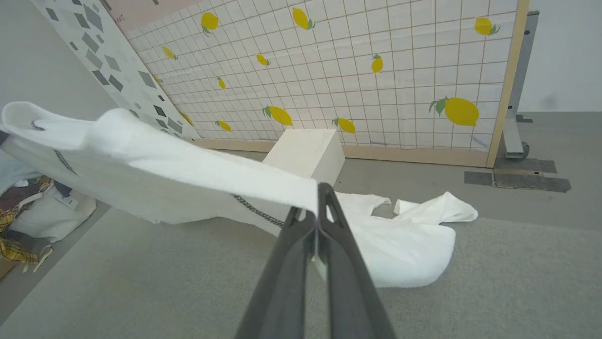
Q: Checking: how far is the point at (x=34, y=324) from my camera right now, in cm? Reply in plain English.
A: The point at (x=34, y=324) appears at a camera distance of 38 centimeters.
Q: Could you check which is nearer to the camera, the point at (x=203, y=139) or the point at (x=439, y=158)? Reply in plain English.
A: Comparing the point at (x=203, y=139) with the point at (x=439, y=158), the nearer to the camera is the point at (x=439, y=158).
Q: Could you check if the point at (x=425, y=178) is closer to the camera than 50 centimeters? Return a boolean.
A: false
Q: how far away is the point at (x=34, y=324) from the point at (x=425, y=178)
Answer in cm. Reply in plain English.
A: From the point at (x=425, y=178) to the point at (x=34, y=324) it is 94 centimeters.
